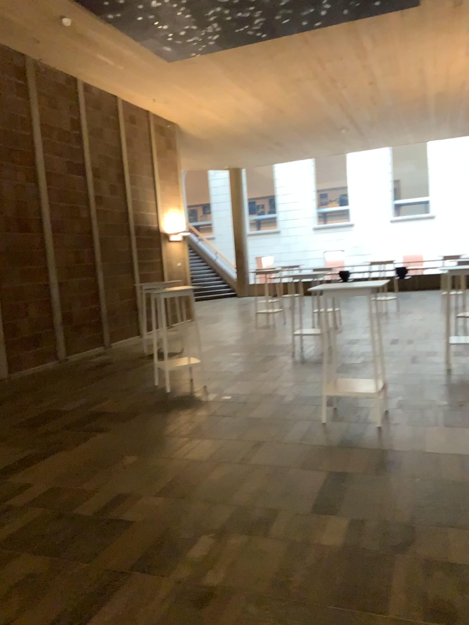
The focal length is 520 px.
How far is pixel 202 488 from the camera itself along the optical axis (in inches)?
132

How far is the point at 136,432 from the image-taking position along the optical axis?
457cm

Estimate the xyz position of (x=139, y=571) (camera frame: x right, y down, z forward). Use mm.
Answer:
(-463, 1255, 2516)

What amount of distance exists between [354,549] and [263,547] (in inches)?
17.5

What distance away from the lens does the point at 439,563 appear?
7.87 feet

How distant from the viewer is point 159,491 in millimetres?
3373

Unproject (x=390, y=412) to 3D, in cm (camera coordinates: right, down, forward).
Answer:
(136, 89, 458)

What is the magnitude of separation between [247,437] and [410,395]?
5.65 ft

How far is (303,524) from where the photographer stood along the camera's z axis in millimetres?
2816

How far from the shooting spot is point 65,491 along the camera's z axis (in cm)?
350

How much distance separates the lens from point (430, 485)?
3.19 metres

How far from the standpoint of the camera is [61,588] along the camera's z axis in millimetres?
2430

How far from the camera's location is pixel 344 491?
3184 millimetres

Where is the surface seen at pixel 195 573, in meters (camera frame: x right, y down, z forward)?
(-0.19, 1.24, 2.46)
